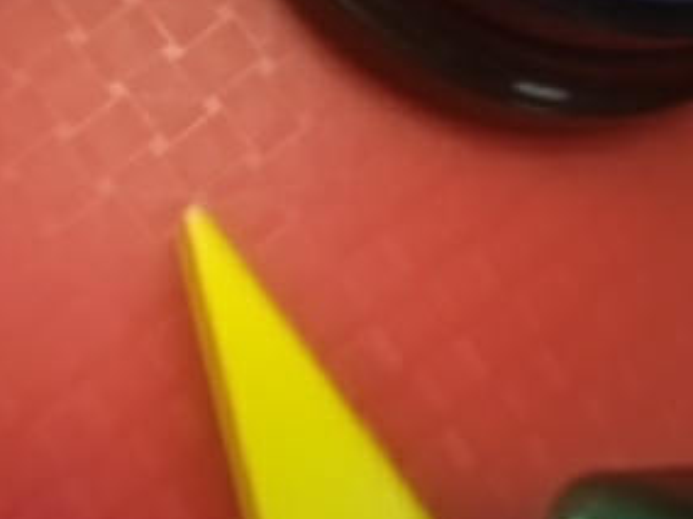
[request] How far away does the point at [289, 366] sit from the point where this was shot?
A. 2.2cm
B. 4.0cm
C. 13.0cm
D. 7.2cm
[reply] D
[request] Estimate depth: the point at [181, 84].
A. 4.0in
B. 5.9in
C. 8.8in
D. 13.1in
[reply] A
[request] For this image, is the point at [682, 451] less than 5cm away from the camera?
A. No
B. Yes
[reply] A
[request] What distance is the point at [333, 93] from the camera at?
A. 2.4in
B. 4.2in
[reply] B
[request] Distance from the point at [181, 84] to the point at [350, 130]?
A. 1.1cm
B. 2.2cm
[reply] B
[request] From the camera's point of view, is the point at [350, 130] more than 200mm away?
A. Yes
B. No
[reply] B
